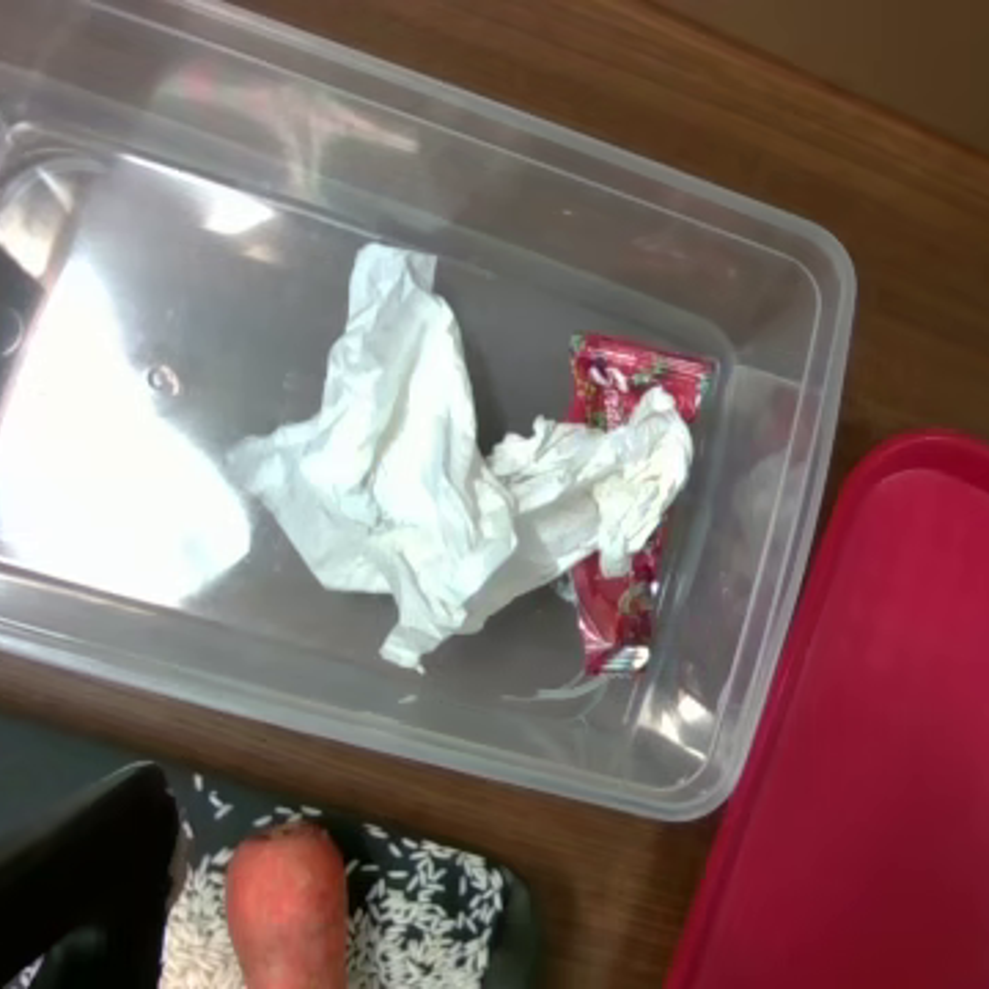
Verify: TCP axis passes within 4.6 centimetres of the white tissue near (432,526). Reply YES or NO. Answer: NO
Check the distance from my fingertips to the red wrapper. Use centimetres. Number only. Answer: 26.4
How far should I advance the hand so its fingertips are level with the white tissue near (432,526), in centimetres? Number only. Answer: 19.8
